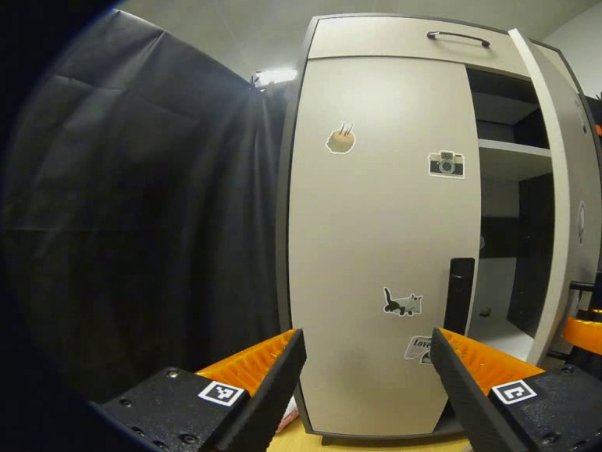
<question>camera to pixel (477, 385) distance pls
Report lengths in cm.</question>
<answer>6.0</answer>
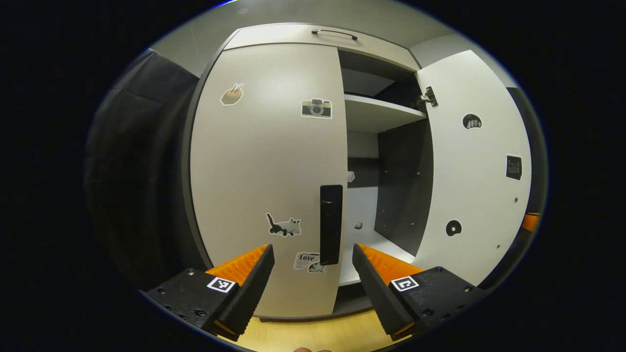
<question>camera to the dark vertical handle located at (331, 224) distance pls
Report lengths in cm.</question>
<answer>20.0</answer>
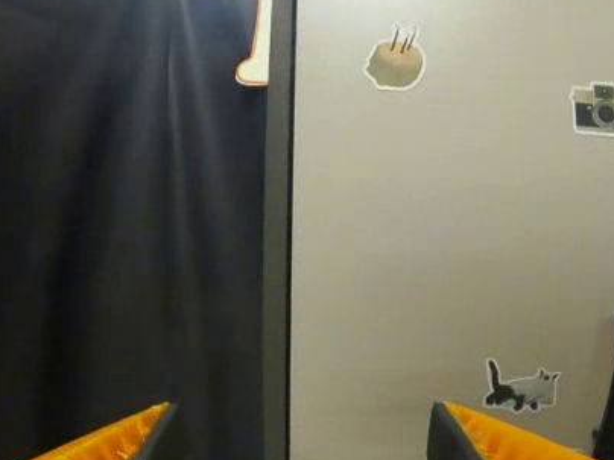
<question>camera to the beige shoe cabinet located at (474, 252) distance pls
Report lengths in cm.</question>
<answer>27.8</answer>
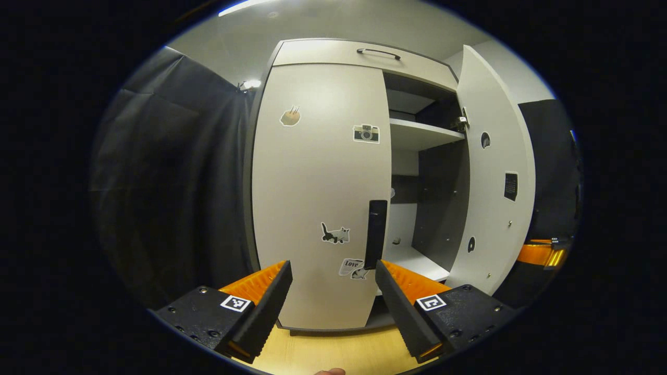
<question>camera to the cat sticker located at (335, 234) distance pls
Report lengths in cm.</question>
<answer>28.3</answer>
